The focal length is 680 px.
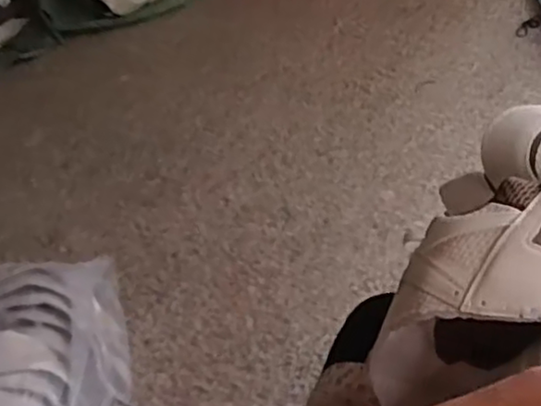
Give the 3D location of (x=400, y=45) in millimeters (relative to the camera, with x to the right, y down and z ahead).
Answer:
(279, -338, 1415)

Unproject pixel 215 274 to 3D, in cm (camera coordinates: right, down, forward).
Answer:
(-7.4, 10.7, 109.2)

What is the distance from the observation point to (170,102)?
55.99 inches

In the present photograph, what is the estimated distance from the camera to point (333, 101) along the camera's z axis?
1.314 m

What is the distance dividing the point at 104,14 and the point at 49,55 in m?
0.151

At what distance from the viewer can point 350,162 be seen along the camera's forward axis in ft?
3.957

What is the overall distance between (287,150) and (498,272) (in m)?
0.939

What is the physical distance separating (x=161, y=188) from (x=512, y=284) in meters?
0.956

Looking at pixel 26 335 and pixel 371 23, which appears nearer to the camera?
pixel 26 335

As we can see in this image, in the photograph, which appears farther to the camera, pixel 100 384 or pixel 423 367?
pixel 100 384

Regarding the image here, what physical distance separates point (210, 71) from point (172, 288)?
55.2 centimetres

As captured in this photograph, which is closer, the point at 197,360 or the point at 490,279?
the point at 490,279

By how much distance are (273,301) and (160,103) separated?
55.3 centimetres

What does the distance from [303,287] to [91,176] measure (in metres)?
0.446

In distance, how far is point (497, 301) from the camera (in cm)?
32.3

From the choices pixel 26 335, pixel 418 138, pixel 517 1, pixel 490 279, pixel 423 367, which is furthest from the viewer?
pixel 517 1

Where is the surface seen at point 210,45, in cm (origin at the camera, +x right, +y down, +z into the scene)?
(-12.0, -34.3, 151.9)

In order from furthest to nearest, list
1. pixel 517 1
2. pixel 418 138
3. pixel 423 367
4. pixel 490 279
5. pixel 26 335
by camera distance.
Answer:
1. pixel 517 1
2. pixel 418 138
3. pixel 26 335
4. pixel 423 367
5. pixel 490 279

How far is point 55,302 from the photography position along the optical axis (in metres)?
0.935

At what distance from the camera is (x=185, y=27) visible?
5.208ft

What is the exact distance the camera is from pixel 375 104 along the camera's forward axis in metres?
1.290

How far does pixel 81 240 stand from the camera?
1.162 m

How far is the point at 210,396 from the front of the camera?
3.214 feet
